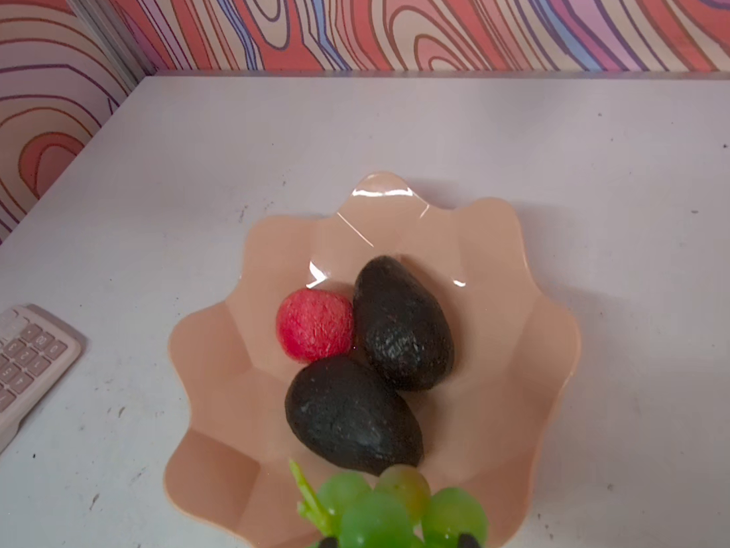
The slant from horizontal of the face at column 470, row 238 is 52°.
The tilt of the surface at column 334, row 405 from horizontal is 12°.
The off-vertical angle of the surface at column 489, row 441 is 53°.
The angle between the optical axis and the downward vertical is 40°.
